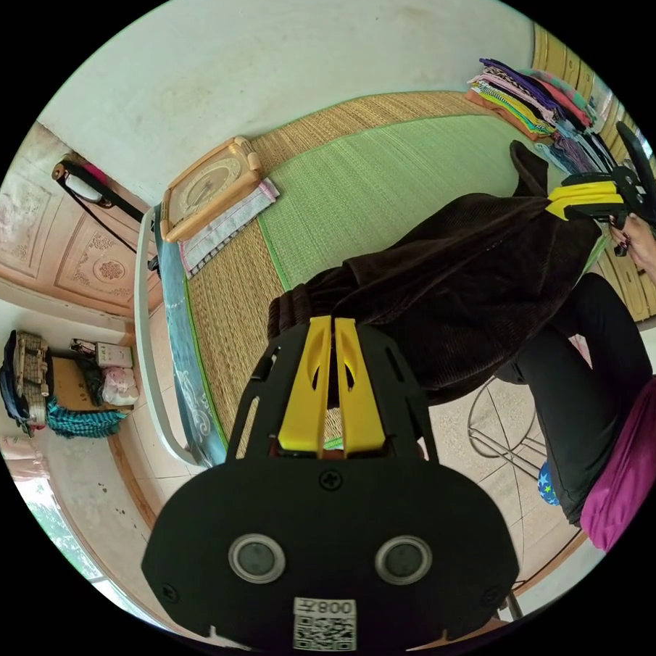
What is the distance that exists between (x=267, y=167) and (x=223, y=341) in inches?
38.42

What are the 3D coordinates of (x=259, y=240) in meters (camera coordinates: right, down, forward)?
(-0.310, -0.393, 0.836)

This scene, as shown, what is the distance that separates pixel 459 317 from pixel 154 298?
3.046 metres

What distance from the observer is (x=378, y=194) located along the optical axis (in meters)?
0.759

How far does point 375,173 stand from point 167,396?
294.5cm

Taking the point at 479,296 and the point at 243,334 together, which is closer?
the point at 479,296

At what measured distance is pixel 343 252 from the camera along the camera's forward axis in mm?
747

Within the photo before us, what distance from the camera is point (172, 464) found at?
182.5 cm

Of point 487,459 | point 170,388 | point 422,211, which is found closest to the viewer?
point 422,211

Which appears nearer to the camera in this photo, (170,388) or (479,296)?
(479,296)

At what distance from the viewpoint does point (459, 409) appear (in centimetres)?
137.0

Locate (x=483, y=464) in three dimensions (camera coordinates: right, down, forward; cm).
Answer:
(136.4, 120.6, 122.7)

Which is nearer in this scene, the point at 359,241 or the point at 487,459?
the point at 359,241

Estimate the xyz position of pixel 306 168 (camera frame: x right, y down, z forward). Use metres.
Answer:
(-0.115, -0.820, 0.857)

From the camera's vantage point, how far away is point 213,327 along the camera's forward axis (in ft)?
2.658

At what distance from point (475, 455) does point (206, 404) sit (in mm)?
2020

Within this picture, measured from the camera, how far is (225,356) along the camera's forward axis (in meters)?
0.774

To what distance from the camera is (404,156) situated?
30.12 inches

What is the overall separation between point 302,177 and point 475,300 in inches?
37.15

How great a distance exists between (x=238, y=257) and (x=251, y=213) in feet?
0.741

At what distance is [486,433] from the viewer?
1.278m

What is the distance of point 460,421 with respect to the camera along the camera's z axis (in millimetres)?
1351

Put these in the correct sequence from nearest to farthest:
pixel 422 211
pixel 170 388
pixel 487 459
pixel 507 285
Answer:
pixel 507 285
pixel 422 211
pixel 487 459
pixel 170 388
